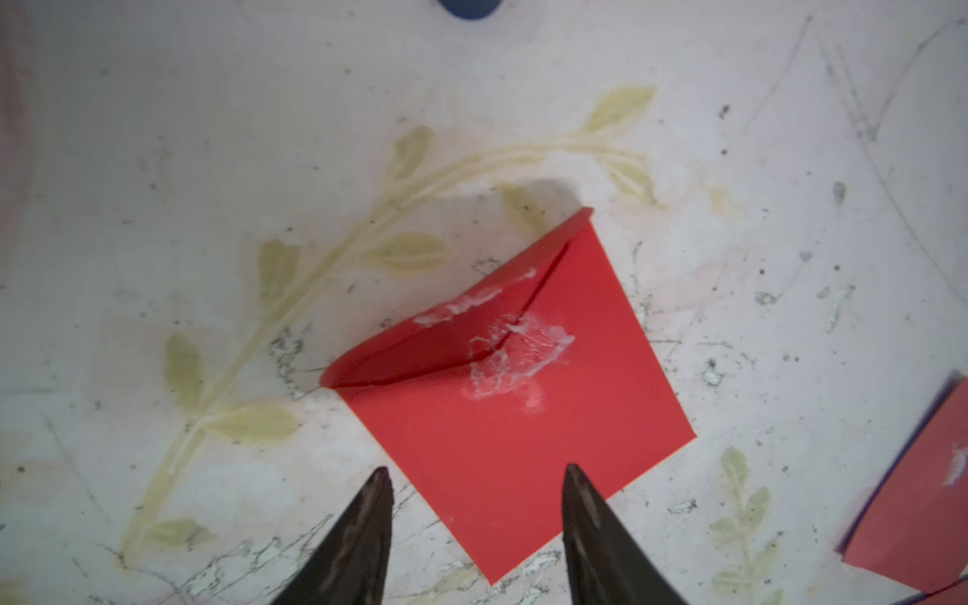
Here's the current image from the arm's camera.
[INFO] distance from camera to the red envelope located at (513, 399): 5.3 in
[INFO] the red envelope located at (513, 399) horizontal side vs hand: Right
